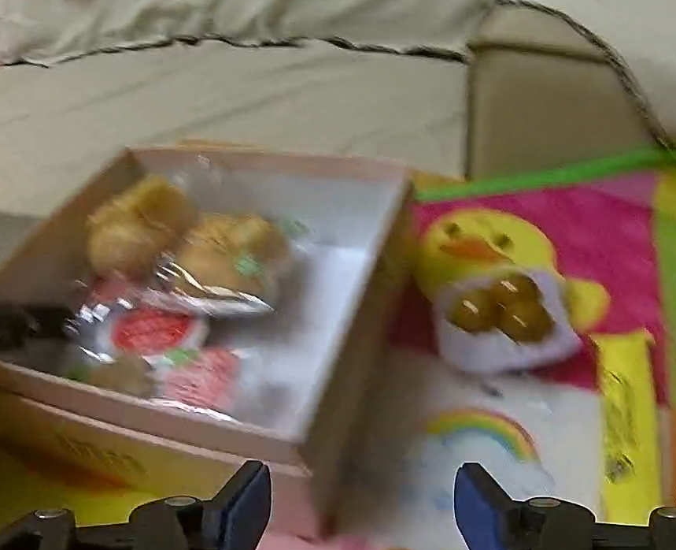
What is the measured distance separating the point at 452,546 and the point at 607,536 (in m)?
0.149

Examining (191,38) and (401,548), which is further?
(191,38)

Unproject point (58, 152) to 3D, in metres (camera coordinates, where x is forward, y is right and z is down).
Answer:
(0.747, -0.390, -0.179)

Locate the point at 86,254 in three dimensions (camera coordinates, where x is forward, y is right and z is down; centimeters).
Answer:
(33.2, -15.1, -1.5)

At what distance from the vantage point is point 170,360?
0.282 meters

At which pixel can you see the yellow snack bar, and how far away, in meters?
[628, 411], 0.239 meters

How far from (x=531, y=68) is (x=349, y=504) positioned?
1.056 feet

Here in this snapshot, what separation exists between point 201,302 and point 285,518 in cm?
12.6

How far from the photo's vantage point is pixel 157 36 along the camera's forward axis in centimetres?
114.5

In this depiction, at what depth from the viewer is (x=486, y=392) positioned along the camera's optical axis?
10.93 inches

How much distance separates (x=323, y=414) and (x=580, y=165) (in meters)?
0.312

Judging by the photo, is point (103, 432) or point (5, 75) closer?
point (103, 432)

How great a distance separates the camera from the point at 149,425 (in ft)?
0.662

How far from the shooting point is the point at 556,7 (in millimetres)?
404

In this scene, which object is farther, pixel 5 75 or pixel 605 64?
pixel 5 75

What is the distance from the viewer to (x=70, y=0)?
1.169m

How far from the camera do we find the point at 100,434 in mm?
215

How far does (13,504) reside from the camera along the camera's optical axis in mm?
235
